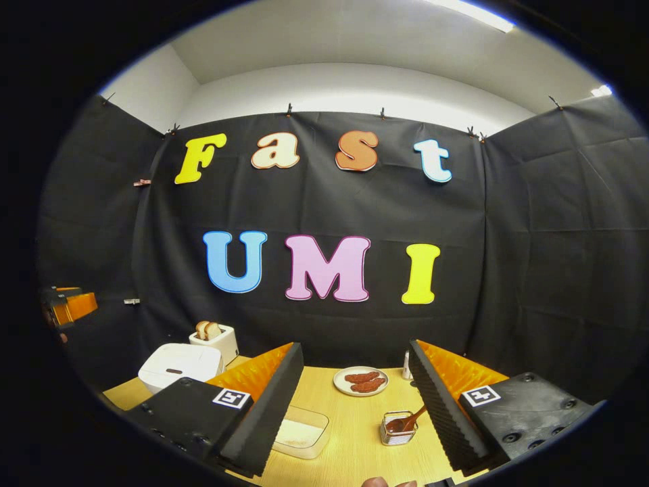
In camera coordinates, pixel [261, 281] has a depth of 0.931 metres.
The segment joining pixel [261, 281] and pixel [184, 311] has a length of 0.502 metres.
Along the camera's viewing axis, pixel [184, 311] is 0.903 metres out.
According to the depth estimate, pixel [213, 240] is 0.946 metres from the camera.
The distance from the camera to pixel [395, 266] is 0.907 metres.
